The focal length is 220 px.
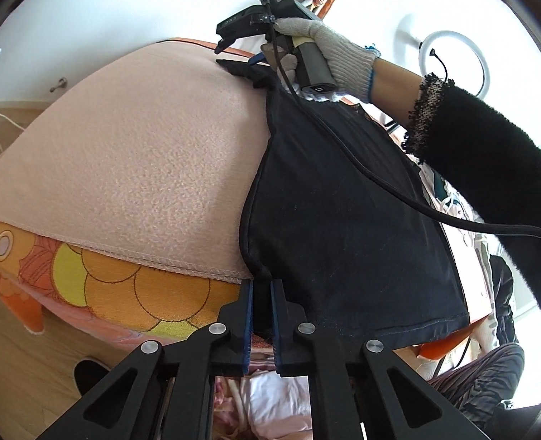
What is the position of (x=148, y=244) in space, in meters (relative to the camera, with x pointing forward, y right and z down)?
(0.116, -0.073, 0.014)

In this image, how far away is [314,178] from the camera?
21.3 cm

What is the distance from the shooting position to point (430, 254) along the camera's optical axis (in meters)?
0.263

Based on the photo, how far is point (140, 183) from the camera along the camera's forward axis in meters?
0.136

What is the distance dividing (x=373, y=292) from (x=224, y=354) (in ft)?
0.481

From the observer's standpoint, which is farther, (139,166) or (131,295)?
(139,166)

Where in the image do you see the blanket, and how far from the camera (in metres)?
(140, 162), 0.145 metres

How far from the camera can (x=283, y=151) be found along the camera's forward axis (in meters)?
0.215

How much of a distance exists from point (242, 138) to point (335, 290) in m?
0.168

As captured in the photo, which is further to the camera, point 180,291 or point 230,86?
point 230,86

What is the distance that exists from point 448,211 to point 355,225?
481 mm

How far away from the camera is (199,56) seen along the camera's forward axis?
0.335 meters

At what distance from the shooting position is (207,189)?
0.522ft

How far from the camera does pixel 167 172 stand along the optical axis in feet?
0.497

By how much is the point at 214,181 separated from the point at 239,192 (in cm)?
2.1

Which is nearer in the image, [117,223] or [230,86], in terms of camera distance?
[117,223]

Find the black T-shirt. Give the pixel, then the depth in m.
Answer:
(337, 213), 0.201 m

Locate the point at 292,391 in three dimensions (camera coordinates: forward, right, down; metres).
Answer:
(0.402, 0.058, 0.402)

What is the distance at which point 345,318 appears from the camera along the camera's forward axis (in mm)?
140
